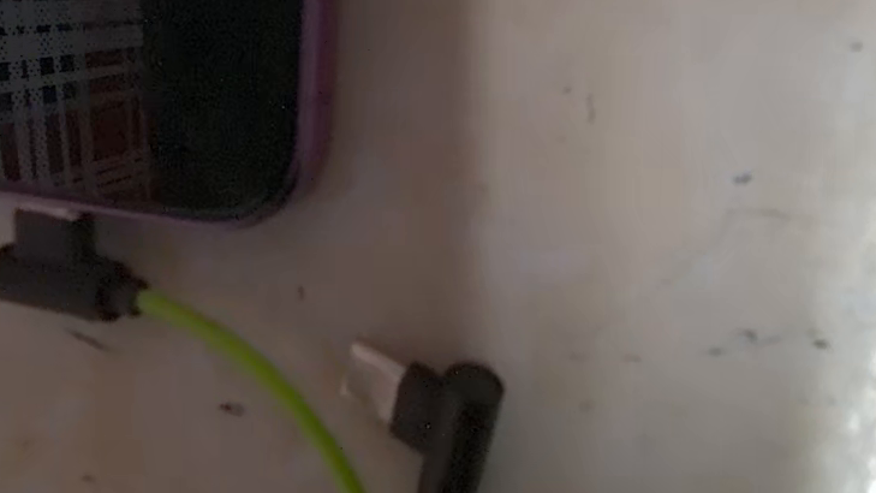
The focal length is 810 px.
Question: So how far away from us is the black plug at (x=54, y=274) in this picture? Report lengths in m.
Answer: 0.103 meters

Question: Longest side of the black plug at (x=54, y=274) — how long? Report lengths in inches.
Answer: 0.8 inches

